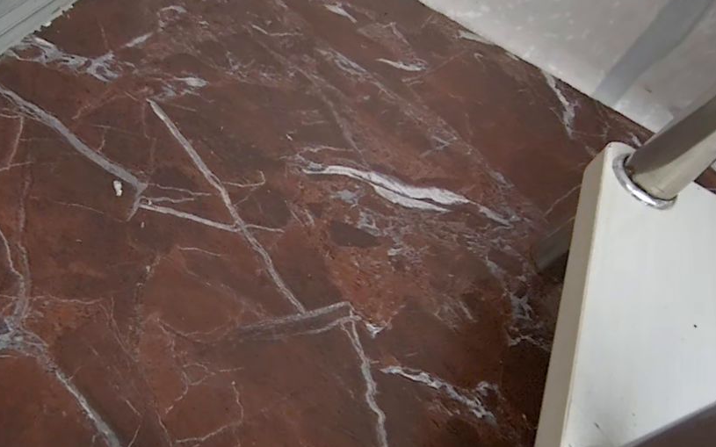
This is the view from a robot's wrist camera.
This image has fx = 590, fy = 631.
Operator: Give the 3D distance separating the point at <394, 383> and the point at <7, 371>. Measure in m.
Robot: Around 0.165 m.
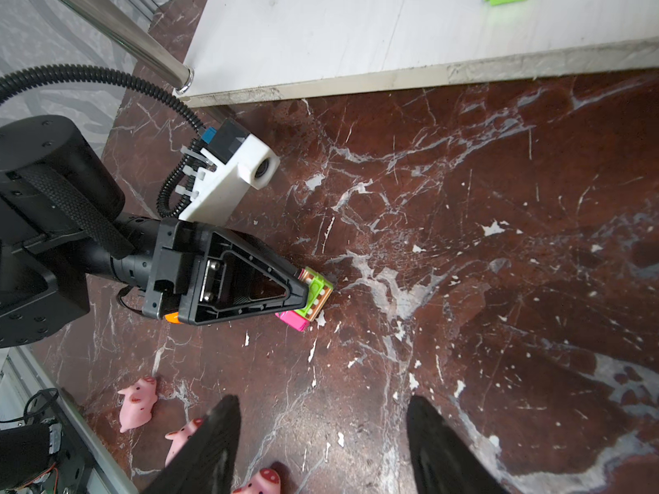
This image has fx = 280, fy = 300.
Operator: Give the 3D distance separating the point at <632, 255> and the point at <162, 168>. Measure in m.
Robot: Around 0.513 m.
